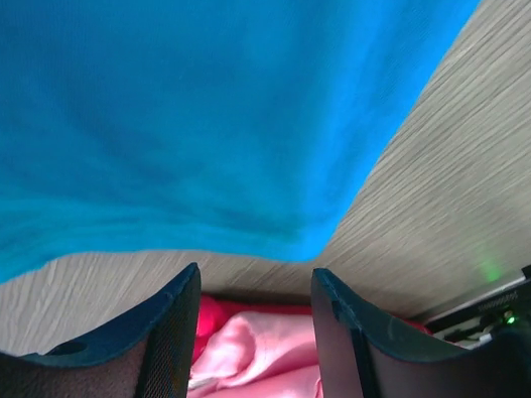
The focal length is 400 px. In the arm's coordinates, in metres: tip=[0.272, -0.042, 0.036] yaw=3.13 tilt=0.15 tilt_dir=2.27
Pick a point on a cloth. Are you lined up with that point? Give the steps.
Cloth: pixel (254, 376)
Going straight down, the gripper lands at: (253, 220)
Gap right in the picture ≈ -0.005 m
Gap up in the picture ≈ -0.103 m
Picture right, in the arm's axes = (cos(yaw), sin(yaw)) = (cos(3.13), sin(3.13)) = (-1.000, 0.012)
Picture up, in the arm's axes = (-sin(yaw), cos(yaw)) = (-0.012, -1.000)
Move = gap right × picture right + gap up × picture up = -0.005 × (-1.000, 0.012) + (-0.103) × (-0.012, -1.000) = (0.006, 0.103) m
Target = tip + move = (0.272, -0.042) + (0.006, 0.103) = (0.278, 0.061) m
Length of the move = √(0.006² + 0.103²) = 0.103 m
Lined up (within 0.02 m)? 0.103 ≥ 0.02, so no
